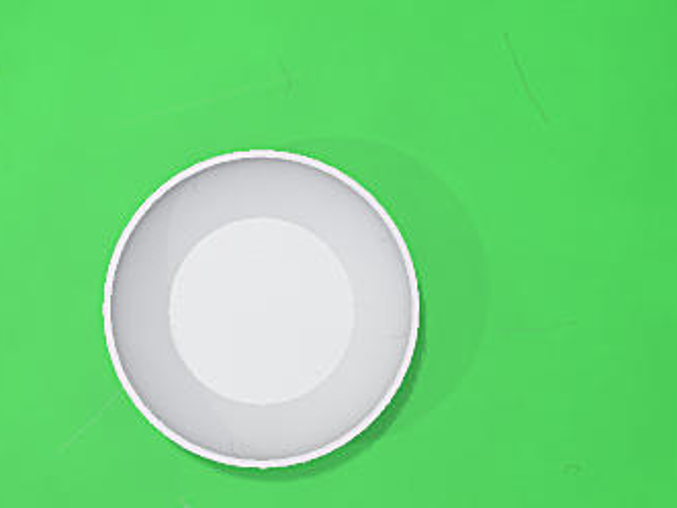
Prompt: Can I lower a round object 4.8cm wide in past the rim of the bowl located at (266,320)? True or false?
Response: True

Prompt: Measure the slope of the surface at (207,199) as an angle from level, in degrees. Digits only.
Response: 46

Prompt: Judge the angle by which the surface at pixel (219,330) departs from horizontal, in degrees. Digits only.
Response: 0

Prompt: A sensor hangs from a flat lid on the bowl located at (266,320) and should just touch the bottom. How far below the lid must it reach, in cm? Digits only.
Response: 2.1

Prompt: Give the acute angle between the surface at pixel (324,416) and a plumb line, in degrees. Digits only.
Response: 43

